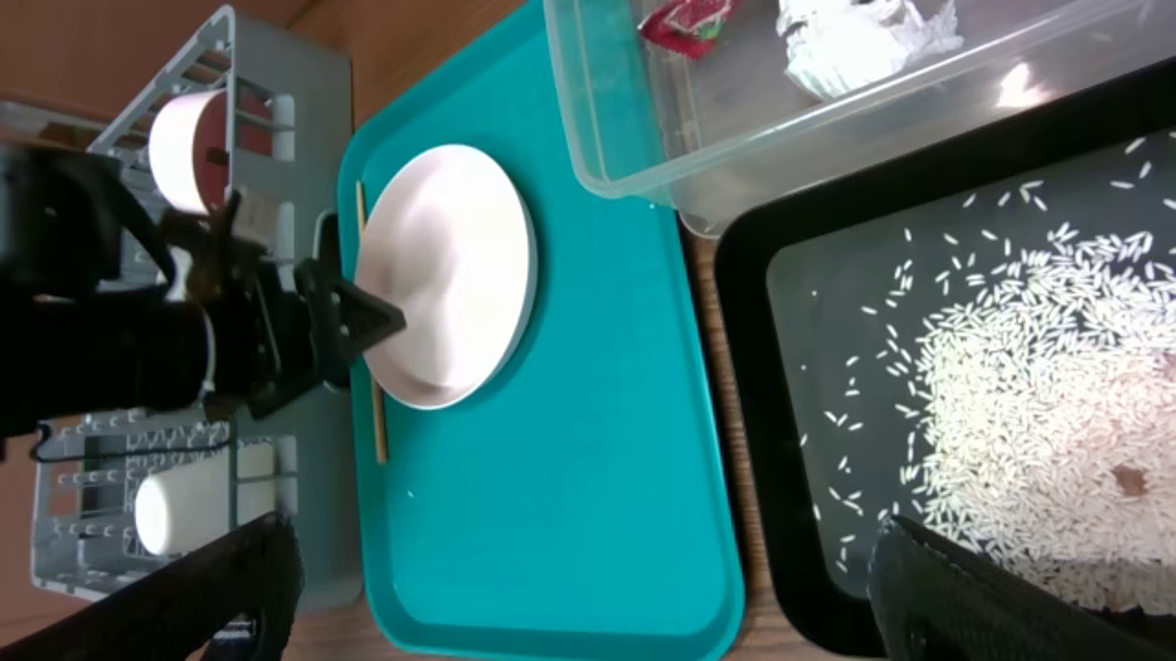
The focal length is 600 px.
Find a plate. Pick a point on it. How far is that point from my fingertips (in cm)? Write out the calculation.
Where the fingertips would meet: at (581, 547), depth ≈ 9.5 cm
Plate: at (447, 245), depth ≈ 43.6 cm
Ahead = object depth − fingertip depth = 43.6 − 9.5 = 34.1 cm
Right of the fingertips ≈ -9.9 cm
Down from the fingertips ≈ -9.6 cm
Total distance = √(ahead² + right² + down²) = √(34.1² + (-9.9)² + (-9.6)²) = 36.8 cm
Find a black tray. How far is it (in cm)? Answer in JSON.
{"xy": [1125, 109], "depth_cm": 20.3}
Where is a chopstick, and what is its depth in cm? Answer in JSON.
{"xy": [361, 208], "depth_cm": 50.7}
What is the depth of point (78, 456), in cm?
71.2
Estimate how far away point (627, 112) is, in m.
0.278
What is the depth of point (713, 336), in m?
0.312
